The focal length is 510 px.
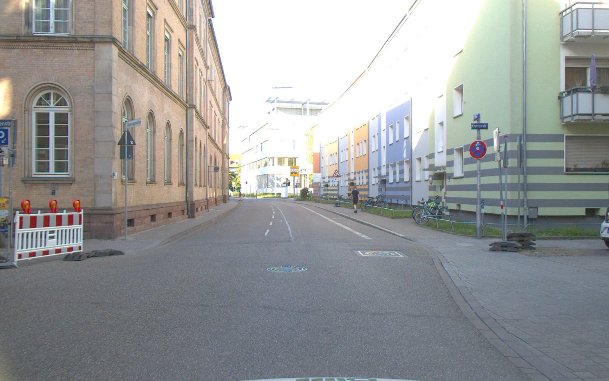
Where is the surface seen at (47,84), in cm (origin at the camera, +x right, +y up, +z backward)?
(-811, 302, -1582)

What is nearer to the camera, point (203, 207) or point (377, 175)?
point (203, 207)

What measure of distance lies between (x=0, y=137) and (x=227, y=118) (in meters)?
57.0

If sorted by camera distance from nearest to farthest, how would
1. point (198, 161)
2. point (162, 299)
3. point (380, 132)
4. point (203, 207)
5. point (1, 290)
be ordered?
point (162, 299) → point (1, 290) → point (198, 161) → point (203, 207) → point (380, 132)

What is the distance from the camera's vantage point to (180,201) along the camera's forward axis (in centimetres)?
2636

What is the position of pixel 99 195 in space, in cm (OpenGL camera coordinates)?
(-650, -23, -1582)

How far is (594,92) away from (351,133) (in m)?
38.9

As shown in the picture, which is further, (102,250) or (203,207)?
(203,207)

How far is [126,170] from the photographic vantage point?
1606 cm

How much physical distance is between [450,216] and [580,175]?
6.01m

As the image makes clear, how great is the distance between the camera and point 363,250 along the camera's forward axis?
13.5 metres

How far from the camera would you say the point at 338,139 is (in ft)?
209

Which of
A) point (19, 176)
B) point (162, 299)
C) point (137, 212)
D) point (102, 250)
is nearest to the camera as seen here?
point (162, 299)

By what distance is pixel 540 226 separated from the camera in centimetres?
1848

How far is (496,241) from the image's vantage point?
15732 mm

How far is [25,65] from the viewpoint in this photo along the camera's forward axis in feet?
51.8

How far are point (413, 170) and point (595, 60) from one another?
1522cm

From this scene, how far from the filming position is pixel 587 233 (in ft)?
55.5

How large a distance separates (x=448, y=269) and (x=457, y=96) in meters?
15.9

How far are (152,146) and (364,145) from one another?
3085cm

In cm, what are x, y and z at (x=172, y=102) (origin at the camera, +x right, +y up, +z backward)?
(-661, 393, -2473)

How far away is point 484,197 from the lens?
2094 centimetres

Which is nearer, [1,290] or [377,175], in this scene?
[1,290]
